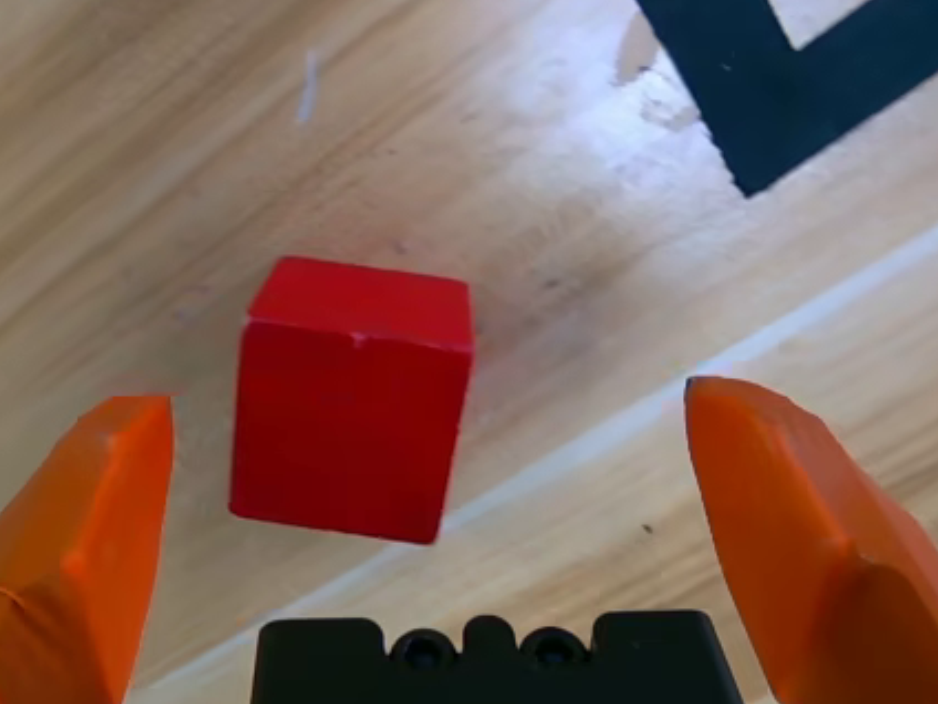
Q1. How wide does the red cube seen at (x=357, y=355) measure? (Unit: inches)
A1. about 1.5 in

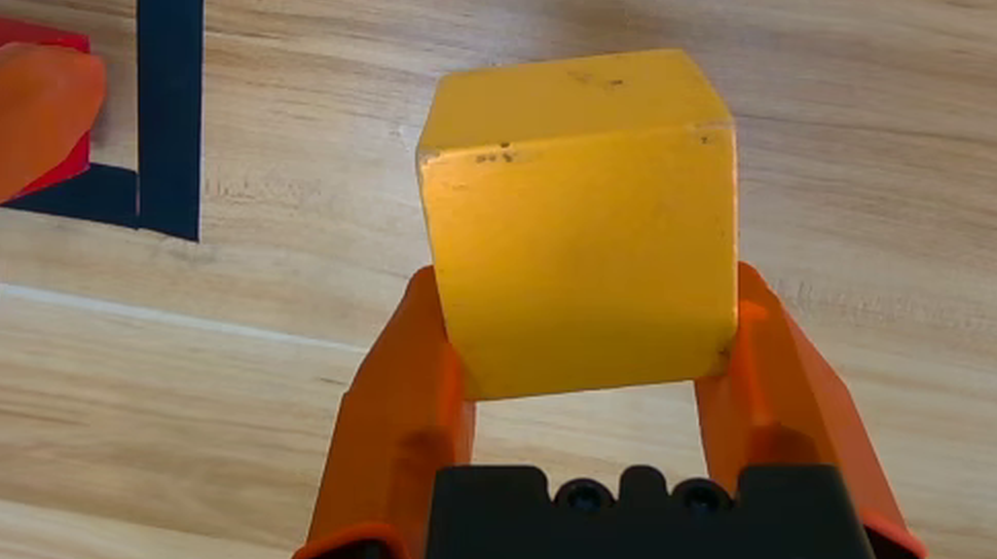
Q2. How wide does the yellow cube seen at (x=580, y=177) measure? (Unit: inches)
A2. about 1.7 in

